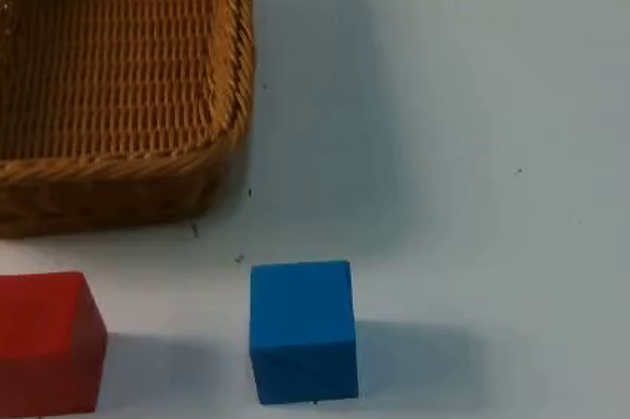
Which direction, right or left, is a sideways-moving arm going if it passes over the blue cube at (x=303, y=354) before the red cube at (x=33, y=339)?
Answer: Left.
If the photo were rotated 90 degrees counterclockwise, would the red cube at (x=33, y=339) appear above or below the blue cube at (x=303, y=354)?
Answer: Below.
